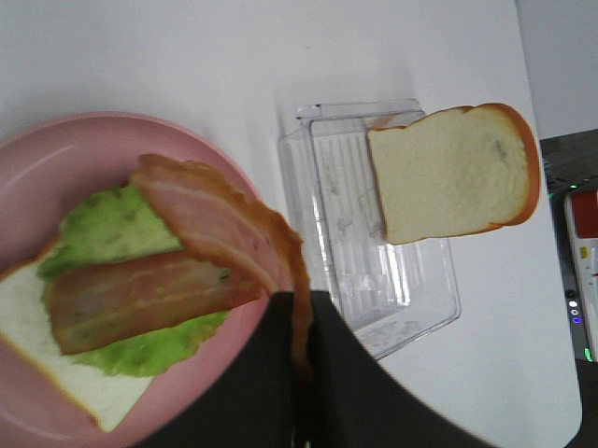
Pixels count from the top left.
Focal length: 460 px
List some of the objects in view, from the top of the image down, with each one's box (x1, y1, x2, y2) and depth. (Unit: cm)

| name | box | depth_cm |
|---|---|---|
| clear plastic container | [278, 99, 461, 358] | 42.6 |
| white bread slice | [368, 104, 540, 245] | 36.2 |
| pink plate | [0, 112, 267, 448] | 27.0 |
| green lettuce leaf | [38, 185, 228, 376] | 27.0 |
| red and white device | [564, 187, 598, 354] | 145.2 |
| white bread slice | [0, 248, 152, 432] | 24.1 |

